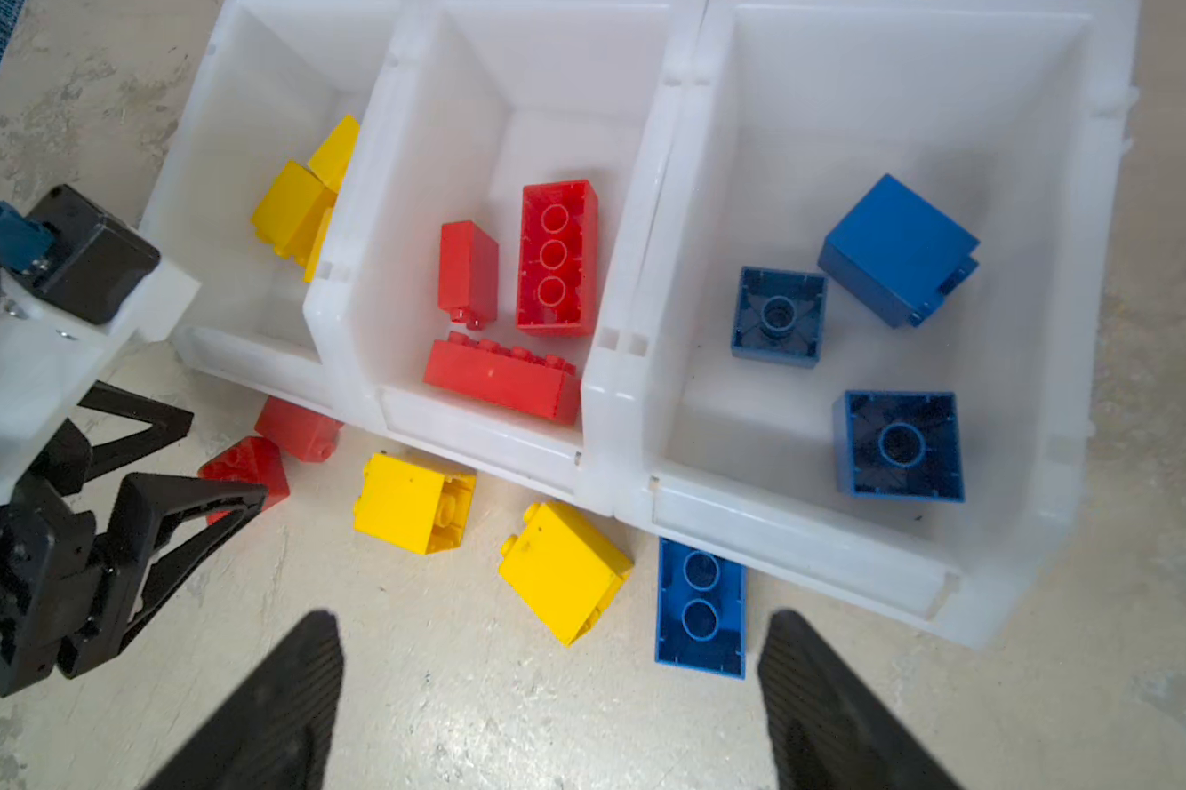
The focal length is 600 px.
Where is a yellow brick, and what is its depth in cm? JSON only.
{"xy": [564, 569], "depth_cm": 23.1}
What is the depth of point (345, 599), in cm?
29.4
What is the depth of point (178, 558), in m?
0.254
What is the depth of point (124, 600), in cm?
22.5
